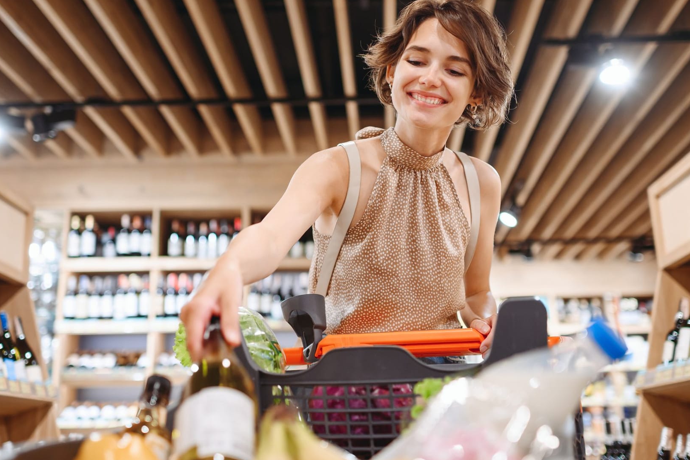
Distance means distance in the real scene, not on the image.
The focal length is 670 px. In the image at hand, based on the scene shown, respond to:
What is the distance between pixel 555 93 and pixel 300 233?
4401 mm

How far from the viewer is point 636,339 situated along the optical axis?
27.6ft

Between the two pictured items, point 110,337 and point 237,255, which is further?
point 110,337

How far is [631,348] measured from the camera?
805cm

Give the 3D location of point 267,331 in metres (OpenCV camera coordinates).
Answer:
(-0.13, 0.17, 1.13)

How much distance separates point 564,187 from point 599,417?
3.16 m

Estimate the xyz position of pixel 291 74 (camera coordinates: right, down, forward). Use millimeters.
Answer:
(-463, -1353, 5825)

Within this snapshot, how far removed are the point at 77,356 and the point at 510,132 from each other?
388 centimetres

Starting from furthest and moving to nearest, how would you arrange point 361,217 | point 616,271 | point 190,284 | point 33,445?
1. point 616,271
2. point 190,284
3. point 361,217
4. point 33,445

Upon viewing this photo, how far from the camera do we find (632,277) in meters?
8.76

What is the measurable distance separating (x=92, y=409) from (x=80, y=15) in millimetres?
2956

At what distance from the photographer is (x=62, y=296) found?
5.42m

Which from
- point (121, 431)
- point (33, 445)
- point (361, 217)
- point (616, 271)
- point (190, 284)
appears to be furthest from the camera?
point (616, 271)

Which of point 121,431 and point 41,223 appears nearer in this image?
point 121,431

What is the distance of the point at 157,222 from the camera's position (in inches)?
219

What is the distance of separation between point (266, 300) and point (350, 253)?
411cm

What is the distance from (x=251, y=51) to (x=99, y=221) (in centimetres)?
202

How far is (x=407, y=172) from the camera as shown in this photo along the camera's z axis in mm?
1495

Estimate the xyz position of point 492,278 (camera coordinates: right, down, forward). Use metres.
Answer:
(1.89, 0.63, 8.66)

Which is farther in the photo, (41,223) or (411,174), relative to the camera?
(41,223)

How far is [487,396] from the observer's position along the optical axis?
590 millimetres

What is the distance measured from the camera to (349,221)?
1.42 m

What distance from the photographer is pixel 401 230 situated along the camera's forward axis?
1.44m
